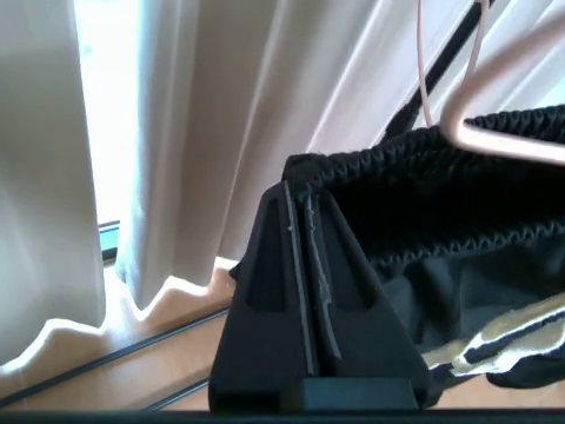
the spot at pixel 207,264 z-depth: 107.9 cm
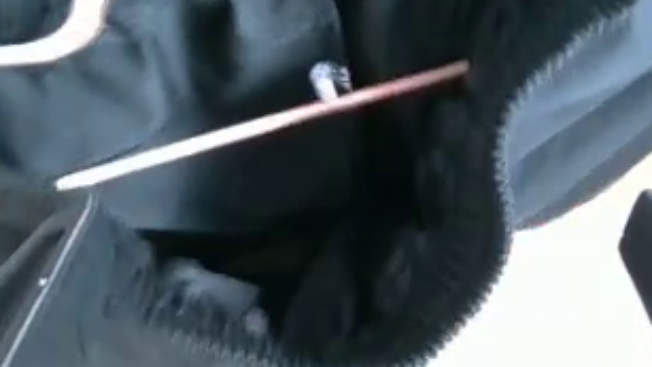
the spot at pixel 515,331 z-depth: 133.2 cm
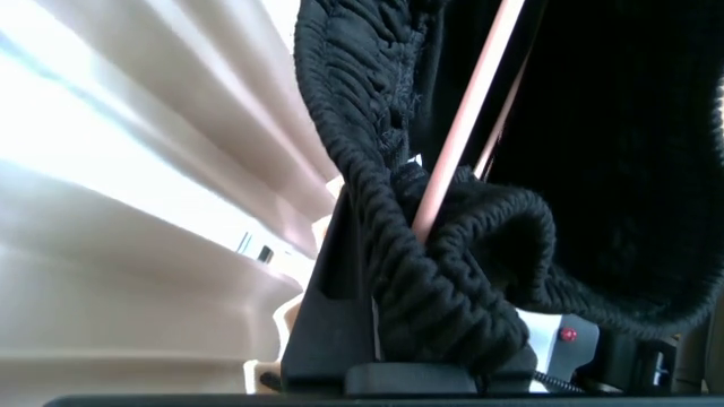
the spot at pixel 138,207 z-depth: 59.6 cm
